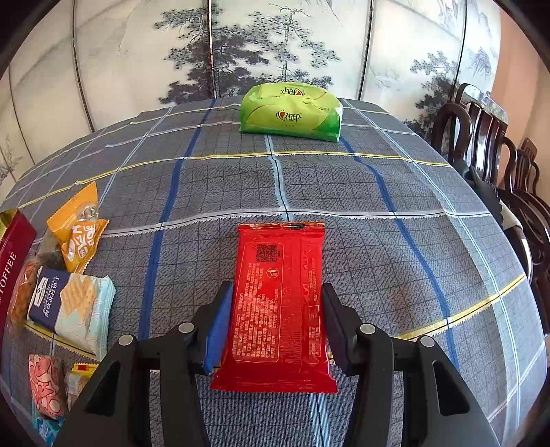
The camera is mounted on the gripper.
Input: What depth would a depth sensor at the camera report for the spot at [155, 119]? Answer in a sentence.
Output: The camera sees the spot at [155, 119] at a depth of 346 millimetres.
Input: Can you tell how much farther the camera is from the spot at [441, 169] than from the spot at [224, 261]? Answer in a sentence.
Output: With the spot at [224, 261] set to zero depth, the spot at [441, 169] sits at 106 millimetres.
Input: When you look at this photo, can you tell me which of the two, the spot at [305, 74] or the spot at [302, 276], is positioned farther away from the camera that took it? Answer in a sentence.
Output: Of the spot at [305, 74] and the spot at [302, 276], the one with the larger depth is the spot at [305, 74].
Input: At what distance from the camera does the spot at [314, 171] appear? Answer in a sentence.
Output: The spot at [314, 171] is at a depth of 211 millimetres.
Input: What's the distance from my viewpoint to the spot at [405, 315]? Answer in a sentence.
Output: The spot at [405, 315] has a depth from the camera of 115 millimetres.
